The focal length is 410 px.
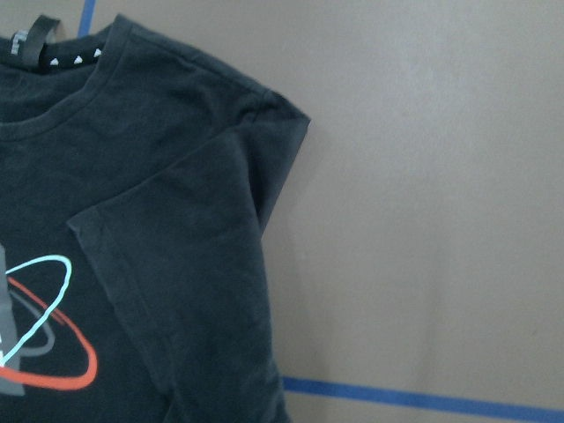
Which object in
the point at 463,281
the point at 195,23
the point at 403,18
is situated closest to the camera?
the point at 463,281

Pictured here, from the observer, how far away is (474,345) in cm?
27.5

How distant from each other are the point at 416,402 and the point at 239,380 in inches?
4.69

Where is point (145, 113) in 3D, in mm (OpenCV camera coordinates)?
(-110, -78, 328)

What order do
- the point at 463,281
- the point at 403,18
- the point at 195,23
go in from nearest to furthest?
the point at 463,281 → the point at 403,18 → the point at 195,23

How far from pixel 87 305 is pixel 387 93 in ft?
0.906

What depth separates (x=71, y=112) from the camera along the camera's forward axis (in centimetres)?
33.2

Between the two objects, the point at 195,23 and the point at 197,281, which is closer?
the point at 197,281

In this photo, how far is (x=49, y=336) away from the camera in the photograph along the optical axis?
298 mm

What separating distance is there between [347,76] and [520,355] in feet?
0.769

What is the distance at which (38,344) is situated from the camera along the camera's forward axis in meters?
0.297

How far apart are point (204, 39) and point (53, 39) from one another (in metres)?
0.137

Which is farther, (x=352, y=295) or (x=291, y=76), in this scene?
(x=291, y=76)

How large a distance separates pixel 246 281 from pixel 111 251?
10.8 centimetres

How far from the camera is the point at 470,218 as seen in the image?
291 millimetres

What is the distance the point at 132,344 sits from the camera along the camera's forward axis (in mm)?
292

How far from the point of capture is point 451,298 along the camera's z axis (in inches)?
11.11

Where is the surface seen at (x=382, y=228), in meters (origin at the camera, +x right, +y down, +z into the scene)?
(0.072, 0.013, 0.296)

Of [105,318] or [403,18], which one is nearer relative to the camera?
[105,318]

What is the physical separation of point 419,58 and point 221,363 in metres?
0.268

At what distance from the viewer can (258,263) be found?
0.283 meters

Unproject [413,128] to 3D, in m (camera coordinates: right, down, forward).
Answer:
(0.098, -0.062, 0.307)

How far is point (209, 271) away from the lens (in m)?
0.289
